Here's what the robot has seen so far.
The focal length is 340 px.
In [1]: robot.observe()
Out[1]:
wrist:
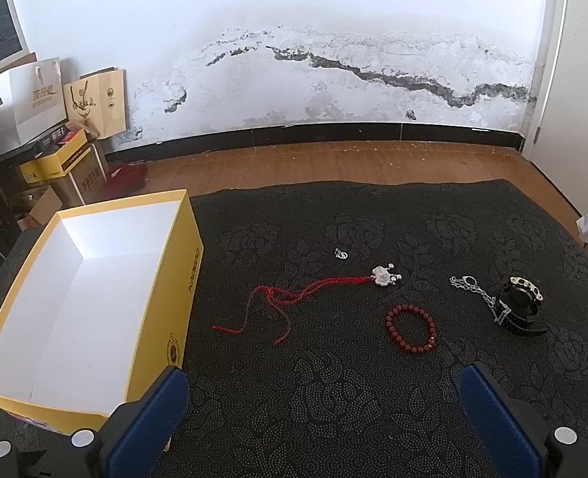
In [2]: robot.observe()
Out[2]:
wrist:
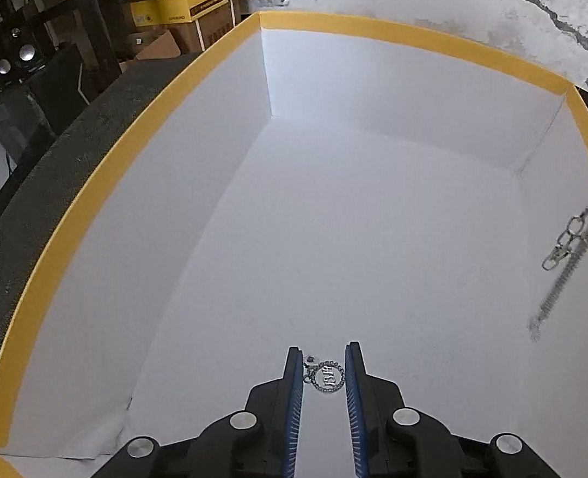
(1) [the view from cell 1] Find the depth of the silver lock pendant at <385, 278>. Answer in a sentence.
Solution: Along the camera's viewing axis, the silver lock pendant at <385, 278> is 42.5 cm out.
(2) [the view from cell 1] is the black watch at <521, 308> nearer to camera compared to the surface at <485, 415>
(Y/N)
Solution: N
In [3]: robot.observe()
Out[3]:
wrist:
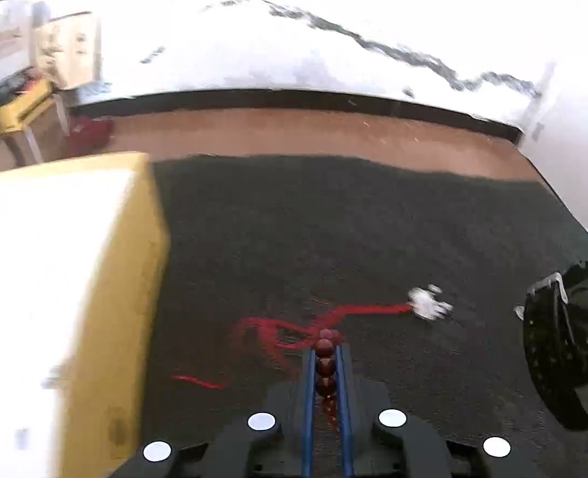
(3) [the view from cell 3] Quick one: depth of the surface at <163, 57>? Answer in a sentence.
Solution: The surface at <163, 57> lies at roughly 126.5 cm from the camera.
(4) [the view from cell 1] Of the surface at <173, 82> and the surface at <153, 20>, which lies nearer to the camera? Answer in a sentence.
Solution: Comparing how far the surface at <173, 82> and the surface at <153, 20> are from the camera, the nearer is the surface at <153, 20>.
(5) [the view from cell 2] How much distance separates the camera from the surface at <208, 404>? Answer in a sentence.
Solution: The surface at <208, 404> is at a depth of 16.5 cm.
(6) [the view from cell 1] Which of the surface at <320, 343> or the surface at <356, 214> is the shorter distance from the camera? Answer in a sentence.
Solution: Of the surface at <356, 214> and the surface at <320, 343>, the one nearer the lens is the surface at <320, 343>.
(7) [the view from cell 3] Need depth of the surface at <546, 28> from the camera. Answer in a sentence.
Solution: The distance between the lens and the surface at <546, 28> is 109.4 cm.
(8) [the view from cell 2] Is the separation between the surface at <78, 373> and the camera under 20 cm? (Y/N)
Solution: Y
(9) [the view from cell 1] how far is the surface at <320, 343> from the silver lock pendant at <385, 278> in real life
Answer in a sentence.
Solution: The surface at <320, 343> lies at a distance from the silver lock pendant at <385, 278> of about 12.7 cm.
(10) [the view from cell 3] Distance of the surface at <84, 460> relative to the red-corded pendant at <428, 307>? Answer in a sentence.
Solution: The red-corded pendant at <428, 307> and the surface at <84, 460> sit about 29.9 cm from each other.
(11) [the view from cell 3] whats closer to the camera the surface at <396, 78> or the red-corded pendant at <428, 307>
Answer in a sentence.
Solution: Depth-wise, of the surface at <396, 78> and the red-corded pendant at <428, 307>, the nearer is the red-corded pendant at <428, 307>.
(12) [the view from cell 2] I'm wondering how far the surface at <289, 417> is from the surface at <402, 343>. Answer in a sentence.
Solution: Taking depth into account, the surface at <402, 343> and the surface at <289, 417> are 11.6 cm apart.
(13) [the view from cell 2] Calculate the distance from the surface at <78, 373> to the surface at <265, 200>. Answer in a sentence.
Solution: The direct distance between the surface at <78, 373> and the surface at <265, 200> works out to 16.6 cm.
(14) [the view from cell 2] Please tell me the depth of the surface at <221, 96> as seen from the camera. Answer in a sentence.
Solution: The range from the camera to the surface at <221, 96> is 20.0 cm.
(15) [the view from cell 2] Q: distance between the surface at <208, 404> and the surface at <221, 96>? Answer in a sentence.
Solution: The straight-line distance between the surface at <208, 404> and the surface at <221, 96> is 18.6 cm.
